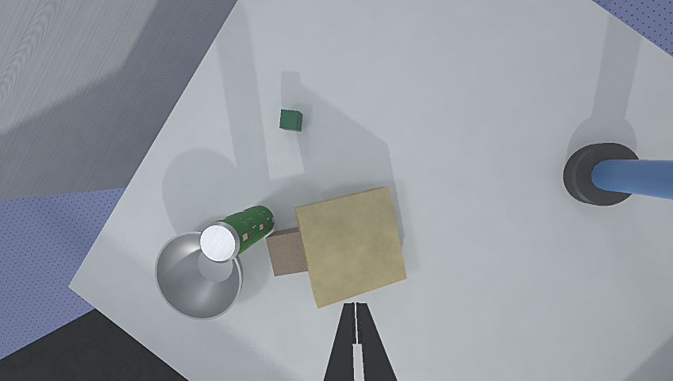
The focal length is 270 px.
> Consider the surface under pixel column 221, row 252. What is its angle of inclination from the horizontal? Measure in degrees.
0
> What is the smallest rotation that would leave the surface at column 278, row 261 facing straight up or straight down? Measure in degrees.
0
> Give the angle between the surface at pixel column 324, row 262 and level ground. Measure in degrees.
22
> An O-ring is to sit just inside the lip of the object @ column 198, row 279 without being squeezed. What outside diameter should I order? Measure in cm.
14
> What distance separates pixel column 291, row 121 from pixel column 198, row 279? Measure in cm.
32
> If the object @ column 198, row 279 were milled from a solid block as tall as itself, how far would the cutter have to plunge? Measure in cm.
5
